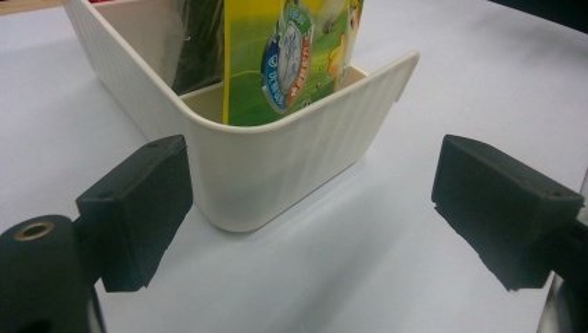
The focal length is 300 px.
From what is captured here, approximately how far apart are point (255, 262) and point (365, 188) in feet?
0.297

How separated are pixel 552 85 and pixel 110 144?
0.455 meters

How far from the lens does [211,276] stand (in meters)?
0.153

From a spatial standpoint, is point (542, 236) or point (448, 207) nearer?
point (542, 236)

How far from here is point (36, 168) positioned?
18.8cm

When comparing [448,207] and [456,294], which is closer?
[448,207]

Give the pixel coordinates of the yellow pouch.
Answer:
(291, 56)

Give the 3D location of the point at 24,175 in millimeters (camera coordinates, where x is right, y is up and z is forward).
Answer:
(-166, -5, 184)

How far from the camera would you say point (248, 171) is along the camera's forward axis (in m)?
0.119

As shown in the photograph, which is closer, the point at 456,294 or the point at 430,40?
the point at 456,294

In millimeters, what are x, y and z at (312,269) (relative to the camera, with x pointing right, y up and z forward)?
(10, -55, 162)

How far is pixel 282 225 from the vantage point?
0.178 m

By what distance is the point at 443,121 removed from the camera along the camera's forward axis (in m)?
0.271

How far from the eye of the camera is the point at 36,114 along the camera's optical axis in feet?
0.721

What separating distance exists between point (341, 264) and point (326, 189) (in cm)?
5.2

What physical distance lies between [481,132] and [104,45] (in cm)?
29.2

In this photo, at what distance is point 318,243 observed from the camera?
6.80 inches

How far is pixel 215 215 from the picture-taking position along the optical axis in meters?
0.154
